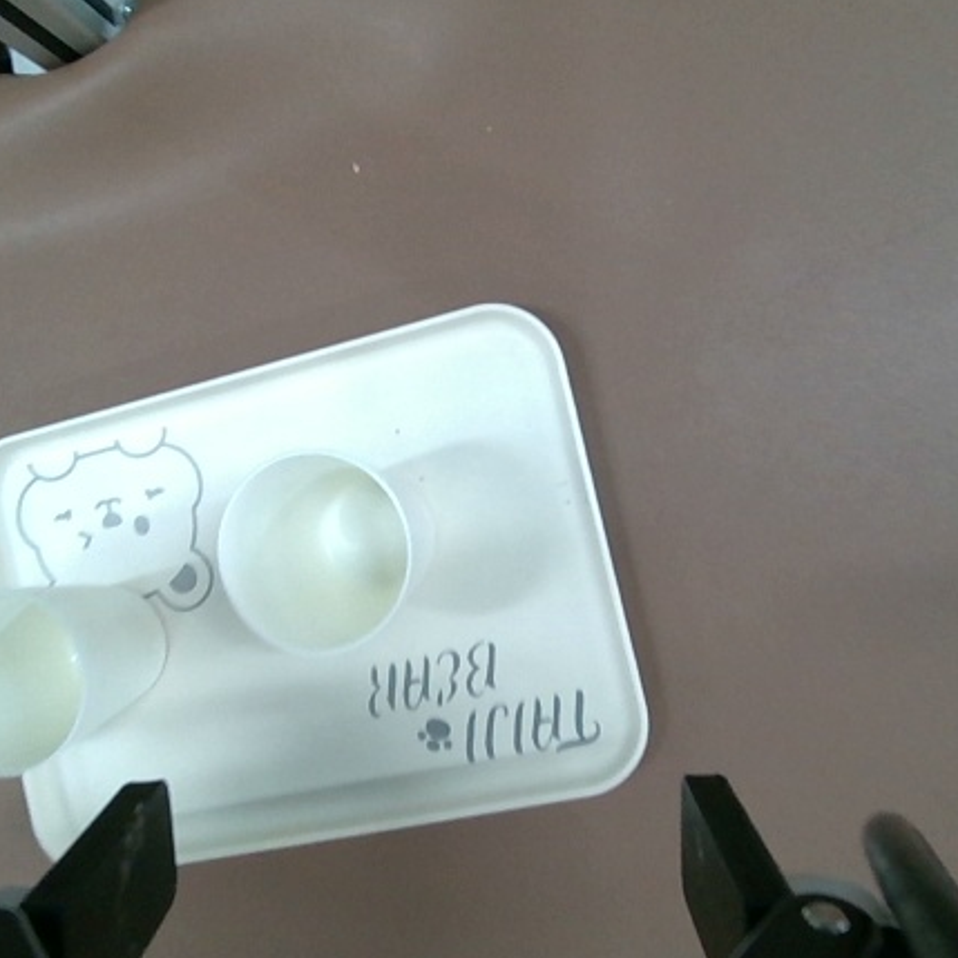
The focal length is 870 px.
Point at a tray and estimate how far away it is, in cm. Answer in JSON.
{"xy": [494, 697], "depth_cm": 39.3}
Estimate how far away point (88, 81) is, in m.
0.42
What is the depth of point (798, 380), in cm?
37.1
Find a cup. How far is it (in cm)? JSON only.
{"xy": [23, 668], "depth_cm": 36.1}
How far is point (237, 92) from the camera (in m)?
0.41
